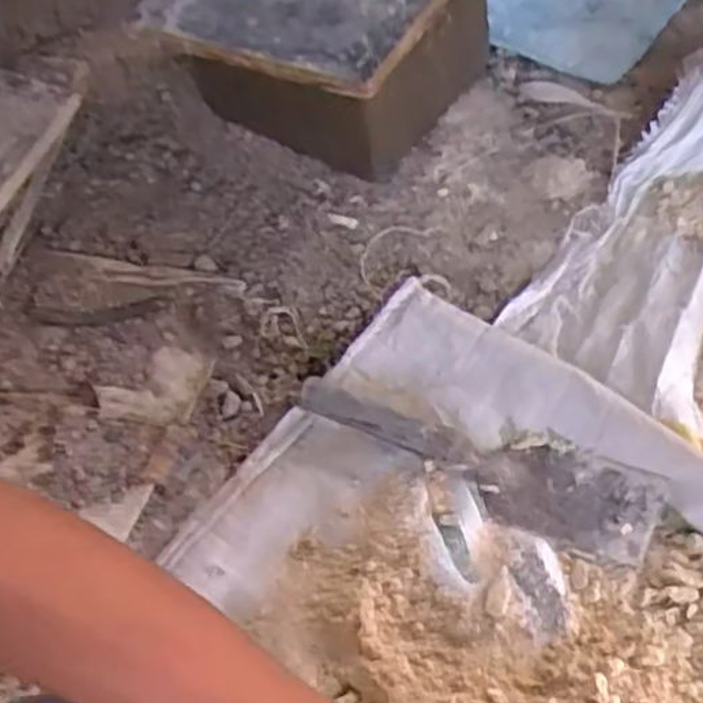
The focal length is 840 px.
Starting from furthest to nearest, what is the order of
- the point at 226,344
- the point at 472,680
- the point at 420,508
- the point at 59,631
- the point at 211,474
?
the point at 226,344
the point at 211,474
the point at 420,508
the point at 472,680
the point at 59,631

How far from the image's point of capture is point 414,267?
28.53 inches

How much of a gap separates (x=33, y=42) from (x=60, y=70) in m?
0.104

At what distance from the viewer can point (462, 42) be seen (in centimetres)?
79.6

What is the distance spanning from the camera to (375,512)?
0.585 metres

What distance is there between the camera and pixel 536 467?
592 millimetres

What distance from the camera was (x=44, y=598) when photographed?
30.9 cm

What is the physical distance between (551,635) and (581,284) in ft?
0.980

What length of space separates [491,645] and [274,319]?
326 millimetres

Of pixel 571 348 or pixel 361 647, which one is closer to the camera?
pixel 361 647

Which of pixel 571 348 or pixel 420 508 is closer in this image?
pixel 420 508

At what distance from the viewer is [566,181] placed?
2.455ft

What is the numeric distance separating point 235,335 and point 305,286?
73 millimetres

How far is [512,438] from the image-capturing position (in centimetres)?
60.8

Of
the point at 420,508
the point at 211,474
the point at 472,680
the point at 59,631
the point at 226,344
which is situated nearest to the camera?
the point at 59,631

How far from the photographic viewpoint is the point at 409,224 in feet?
2.450

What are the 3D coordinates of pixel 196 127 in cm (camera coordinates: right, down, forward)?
(-14.2, -20.8, 85.1)

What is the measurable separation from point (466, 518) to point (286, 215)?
336mm

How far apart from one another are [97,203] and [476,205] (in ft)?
1.116

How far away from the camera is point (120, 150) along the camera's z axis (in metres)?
0.846

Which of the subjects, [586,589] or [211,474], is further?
[211,474]

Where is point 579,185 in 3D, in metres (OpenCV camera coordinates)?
(0.205, -0.145, 0.746)

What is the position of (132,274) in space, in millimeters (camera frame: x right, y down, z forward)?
(-185, -62, 766)
